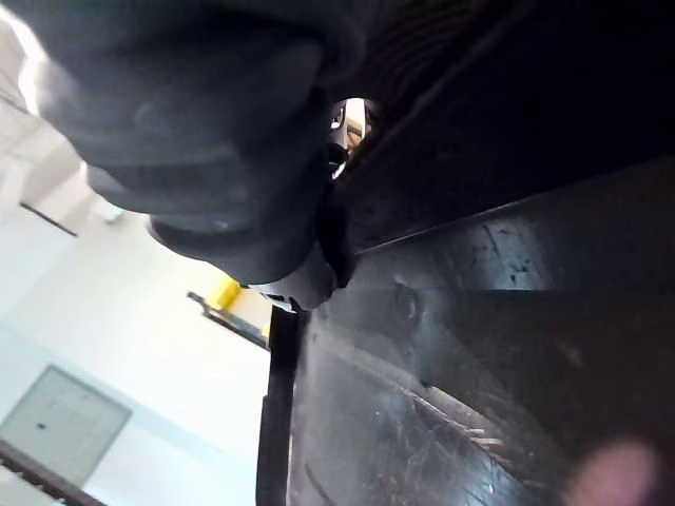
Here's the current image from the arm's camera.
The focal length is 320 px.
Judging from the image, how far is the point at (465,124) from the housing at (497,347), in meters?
0.049 m
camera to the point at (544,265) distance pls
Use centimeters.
6.5 cm
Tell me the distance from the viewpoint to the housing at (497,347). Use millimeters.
75 mm
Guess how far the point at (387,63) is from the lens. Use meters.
0.064 m
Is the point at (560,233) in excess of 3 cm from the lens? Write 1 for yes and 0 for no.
1
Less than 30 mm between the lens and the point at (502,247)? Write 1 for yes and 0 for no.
0
